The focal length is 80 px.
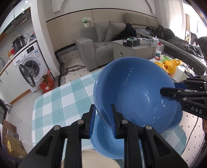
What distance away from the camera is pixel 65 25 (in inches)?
47.23

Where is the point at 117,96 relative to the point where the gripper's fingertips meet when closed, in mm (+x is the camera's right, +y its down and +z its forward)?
(34, -10, 57)

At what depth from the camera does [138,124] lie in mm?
151

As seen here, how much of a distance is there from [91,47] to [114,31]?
62.4cm

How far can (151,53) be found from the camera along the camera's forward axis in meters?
0.809

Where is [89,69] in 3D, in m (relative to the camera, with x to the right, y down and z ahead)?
(-0.226, -0.283, 1.334)

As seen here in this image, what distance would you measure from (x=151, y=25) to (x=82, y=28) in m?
2.318

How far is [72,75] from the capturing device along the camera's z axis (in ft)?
4.488

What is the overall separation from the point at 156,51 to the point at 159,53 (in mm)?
43

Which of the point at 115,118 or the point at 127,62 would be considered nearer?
the point at 115,118

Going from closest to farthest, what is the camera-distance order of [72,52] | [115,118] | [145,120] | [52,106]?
[115,118] → [145,120] → [52,106] → [72,52]

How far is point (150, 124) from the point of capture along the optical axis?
133 mm

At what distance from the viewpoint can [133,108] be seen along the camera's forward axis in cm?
17.8

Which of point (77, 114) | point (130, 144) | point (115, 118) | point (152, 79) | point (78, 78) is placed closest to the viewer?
point (130, 144)

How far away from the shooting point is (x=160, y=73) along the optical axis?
0.152 metres

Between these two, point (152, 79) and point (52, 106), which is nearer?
point (152, 79)

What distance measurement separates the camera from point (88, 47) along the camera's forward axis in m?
1.075

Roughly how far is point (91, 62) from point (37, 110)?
107.3 centimetres

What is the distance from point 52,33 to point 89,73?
1.283 meters

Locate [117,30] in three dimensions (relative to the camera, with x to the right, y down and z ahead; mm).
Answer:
(276, -1068, 1218)

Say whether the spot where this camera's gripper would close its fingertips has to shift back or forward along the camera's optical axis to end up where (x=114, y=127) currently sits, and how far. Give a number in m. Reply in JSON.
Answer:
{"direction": "back", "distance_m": 0.054}

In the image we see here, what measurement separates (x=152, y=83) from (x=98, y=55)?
117.4 centimetres

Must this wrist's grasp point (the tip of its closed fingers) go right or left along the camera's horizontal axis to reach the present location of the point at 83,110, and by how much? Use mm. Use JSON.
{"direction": "left", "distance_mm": 92}

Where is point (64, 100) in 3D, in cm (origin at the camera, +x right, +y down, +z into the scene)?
(-21.6, 8.2, 40.1)

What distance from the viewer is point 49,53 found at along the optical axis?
1.044 metres

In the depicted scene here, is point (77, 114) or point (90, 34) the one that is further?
point (90, 34)

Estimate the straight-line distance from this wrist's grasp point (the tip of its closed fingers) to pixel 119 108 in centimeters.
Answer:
6.4
